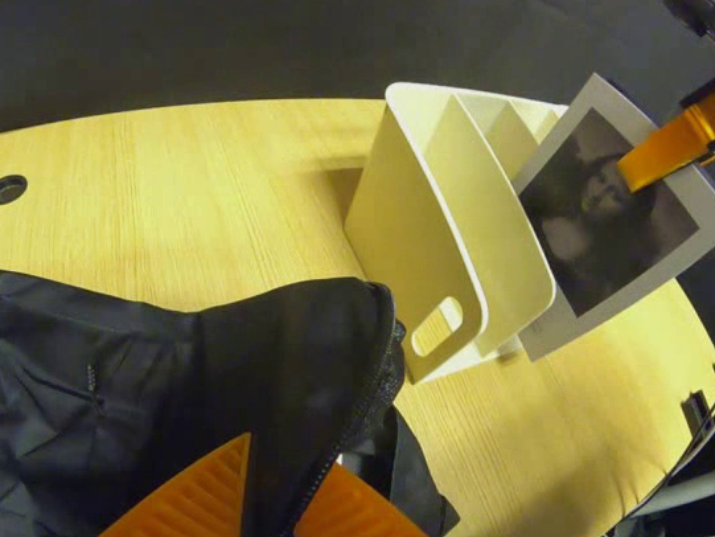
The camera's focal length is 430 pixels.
The distance from the camera to the point at (502, 91) comes out to 77.6 cm.
The distance from the camera to the point at (312, 138) comes out to 59.7 cm.
The distance from the camera to the point at (550, 442) comes out to 43.7 cm.
The distance from the camera to the point at (468, 204) comes out to 42.6 cm.
The distance from the camera to the point at (341, 486) comes out to 10.7 cm.
The distance from the camera to the point at (424, 175) comes out to 34.7 cm.
The camera sees the point at (79, 281) at a depth of 36.4 cm.
